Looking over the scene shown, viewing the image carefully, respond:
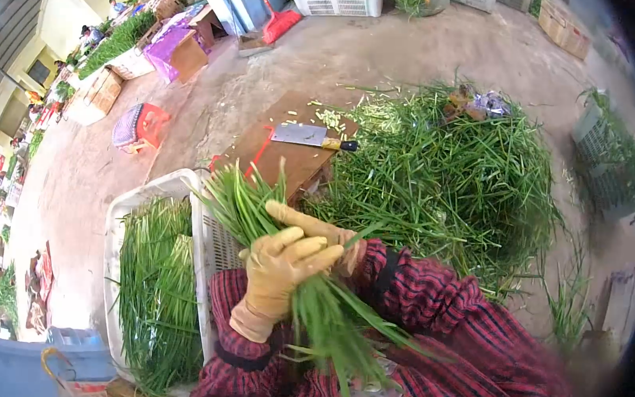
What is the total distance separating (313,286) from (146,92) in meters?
2.02

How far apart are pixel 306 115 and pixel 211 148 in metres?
0.63

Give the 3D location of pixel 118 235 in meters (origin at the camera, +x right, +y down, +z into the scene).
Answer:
(-0.731, 0.137, 0.667)

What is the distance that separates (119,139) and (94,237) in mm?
701

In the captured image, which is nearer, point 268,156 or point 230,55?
point 268,156

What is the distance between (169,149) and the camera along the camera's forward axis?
1128 millimetres

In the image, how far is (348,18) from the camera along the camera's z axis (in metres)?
1.31

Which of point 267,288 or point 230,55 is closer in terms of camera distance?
point 267,288

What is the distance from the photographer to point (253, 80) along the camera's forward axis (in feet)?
4.02

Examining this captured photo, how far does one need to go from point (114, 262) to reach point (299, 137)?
78.6cm

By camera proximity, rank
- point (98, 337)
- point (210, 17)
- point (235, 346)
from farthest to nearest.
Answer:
point (210, 17) → point (98, 337) → point (235, 346)

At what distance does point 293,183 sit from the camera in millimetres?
676

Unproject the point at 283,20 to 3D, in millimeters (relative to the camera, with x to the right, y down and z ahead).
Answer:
(-194, -1220, 1323)

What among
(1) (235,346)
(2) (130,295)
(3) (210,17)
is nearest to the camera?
(1) (235,346)

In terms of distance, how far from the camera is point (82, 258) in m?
1.01

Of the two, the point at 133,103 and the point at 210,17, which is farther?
the point at 133,103

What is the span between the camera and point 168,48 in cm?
112.6

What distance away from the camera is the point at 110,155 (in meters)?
1.29

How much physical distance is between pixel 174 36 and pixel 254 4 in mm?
636

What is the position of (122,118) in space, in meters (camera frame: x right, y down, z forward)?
(-1.101, -0.469, 1.002)

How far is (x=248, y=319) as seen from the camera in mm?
298

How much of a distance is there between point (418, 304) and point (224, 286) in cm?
36.6

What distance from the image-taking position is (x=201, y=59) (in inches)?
51.80
